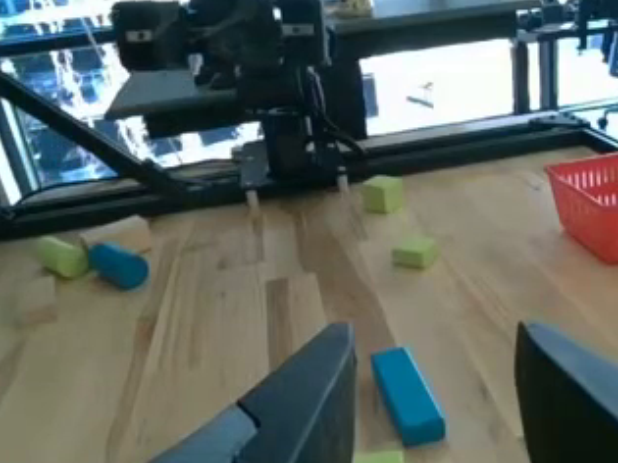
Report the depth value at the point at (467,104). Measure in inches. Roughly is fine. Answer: 124 in.
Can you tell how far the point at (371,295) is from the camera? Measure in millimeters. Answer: I'd say 501 mm.
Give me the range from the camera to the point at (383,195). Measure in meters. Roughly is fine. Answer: It's about 0.65 m away.
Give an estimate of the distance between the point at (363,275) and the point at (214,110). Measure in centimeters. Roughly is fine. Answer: I'd say 61 cm.
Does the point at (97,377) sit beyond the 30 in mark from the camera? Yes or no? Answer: no
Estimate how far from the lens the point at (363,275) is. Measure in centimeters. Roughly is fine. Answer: It's about 53 cm away.
